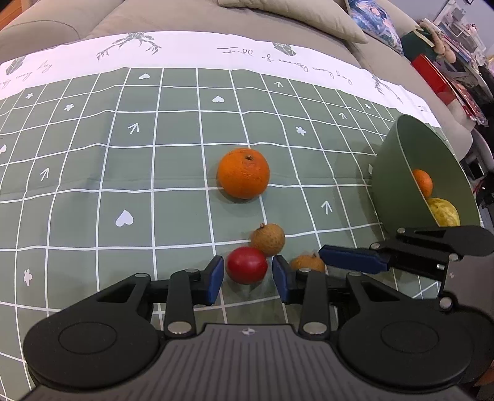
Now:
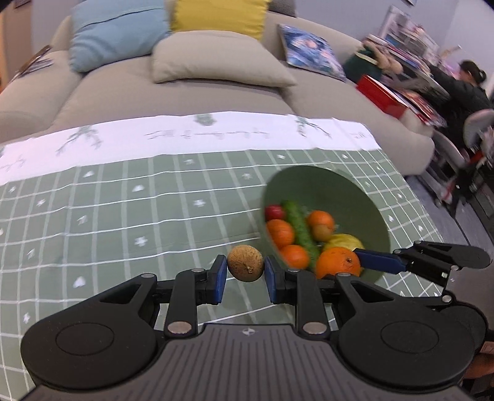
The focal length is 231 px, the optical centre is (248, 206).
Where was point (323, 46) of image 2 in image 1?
[385, 16]
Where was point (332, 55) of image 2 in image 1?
[392, 27]
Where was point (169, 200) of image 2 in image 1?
[262, 121]
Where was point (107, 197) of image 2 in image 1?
[171, 104]
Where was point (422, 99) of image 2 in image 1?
[468, 93]
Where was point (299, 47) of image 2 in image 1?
[363, 10]
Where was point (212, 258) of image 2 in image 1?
[322, 201]
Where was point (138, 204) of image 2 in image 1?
[219, 118]
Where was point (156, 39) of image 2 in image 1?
out of view
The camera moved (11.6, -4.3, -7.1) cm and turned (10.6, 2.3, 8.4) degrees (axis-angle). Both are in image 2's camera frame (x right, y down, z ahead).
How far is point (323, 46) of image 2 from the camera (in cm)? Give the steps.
Same point in image 1: (385, 16)
Lens distortion: too large to triangulate
Estimated depth ≈ 92.1 cm
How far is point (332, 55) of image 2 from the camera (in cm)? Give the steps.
Same point in image 1: (392, 27)
Lens distortion: too large to triangulate
Estimated depth ≈ 93.6 cm
